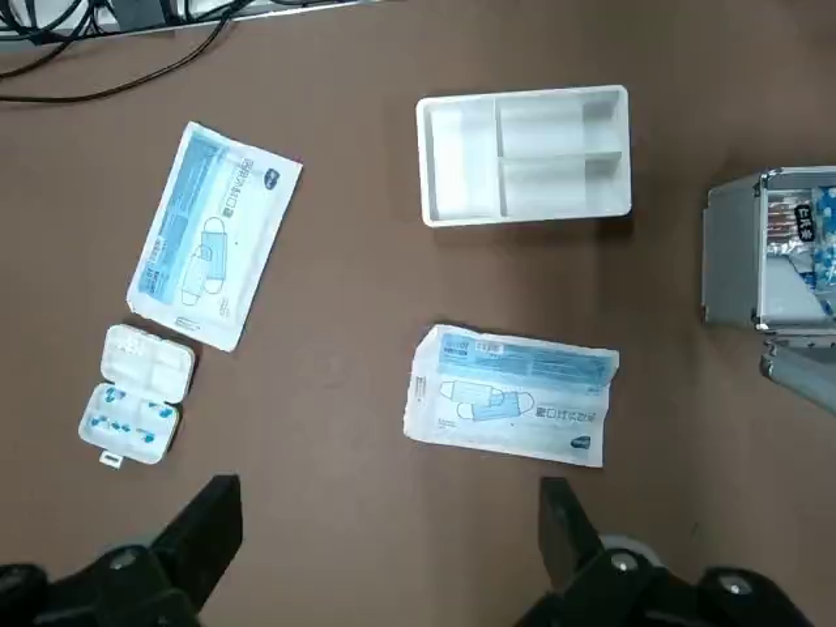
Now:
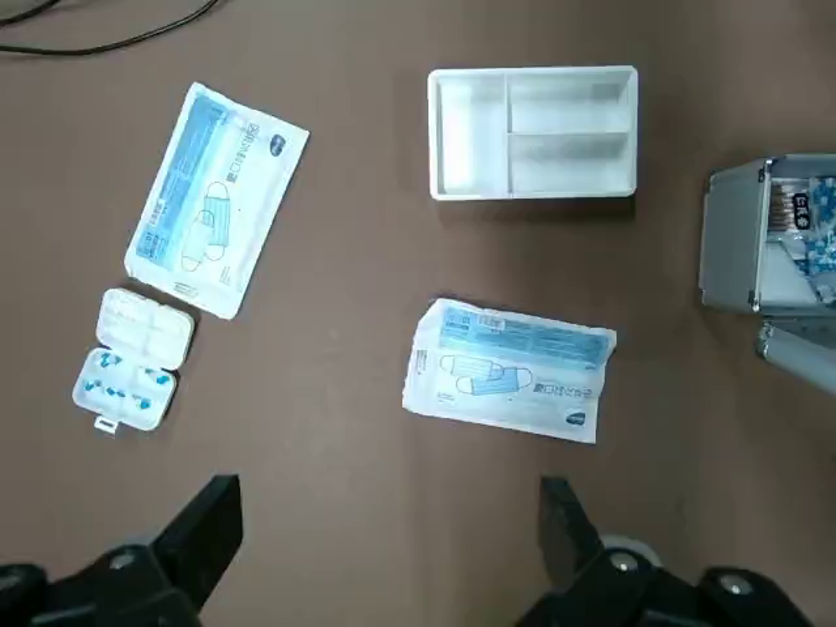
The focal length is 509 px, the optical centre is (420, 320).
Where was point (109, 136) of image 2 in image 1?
[109, 177]
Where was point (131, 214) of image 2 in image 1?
[132, 252]
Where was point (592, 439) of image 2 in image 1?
[599, 463]
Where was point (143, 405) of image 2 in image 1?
[147, 439]
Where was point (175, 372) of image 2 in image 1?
[178, 406]
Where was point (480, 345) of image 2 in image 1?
[479, 370]
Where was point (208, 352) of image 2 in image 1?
[209, 384]
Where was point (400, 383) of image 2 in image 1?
[400, 410]
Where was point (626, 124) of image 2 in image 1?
[618, 143]
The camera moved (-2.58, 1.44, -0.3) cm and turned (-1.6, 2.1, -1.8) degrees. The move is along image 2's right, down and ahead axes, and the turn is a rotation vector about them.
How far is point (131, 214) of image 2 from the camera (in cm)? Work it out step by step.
Same point in image 1: (132, 252)
Lens distortion: small
Corrected for the turn = (132, 252) rotated by (1.6, -2.1, 1.8) degrees = (108, 226)
Disparity in x = 108 - 131 = -23 px
Pixels from centre = 108 - 420 = -312 px
Depth = (focal length * move right - pixels from centre * move ahead) / disparity = (509 * (-2.58) - (-312) * (-0.3)) / (-23) = (-1313.22 - 93.6) / (-23) = -1406.82 / (-23) = 61.2 cm
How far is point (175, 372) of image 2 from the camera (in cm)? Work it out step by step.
Same point in image 1: (178, 406)
Lens distortion: small
Corrected for the turn = (178, 406) rotated by (1.6, -2.1, 1.8) degrees = (153, 385)
Disparity in x = 153 - 175 = -22 px
Pixels from centre = 153 - 420 = -267 px
Depth = (focal length * move right - pixels from centre * move ahead) / disparity = (509 * (-2.58) - (-267) * (-0.3)) / (-22) = (-1313.22 - 80.1) / (-22) = -1393.32 / (-22) = 63.3 cm
